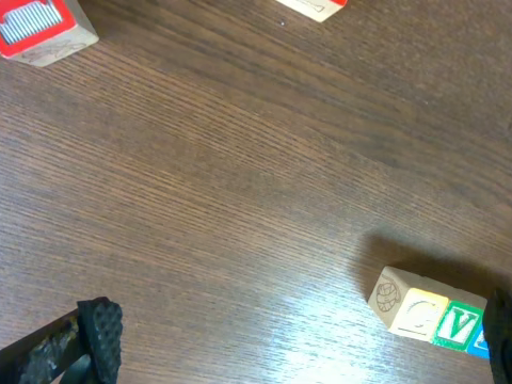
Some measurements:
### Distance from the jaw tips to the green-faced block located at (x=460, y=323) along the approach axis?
3.3 in

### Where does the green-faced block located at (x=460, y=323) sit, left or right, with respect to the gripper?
right

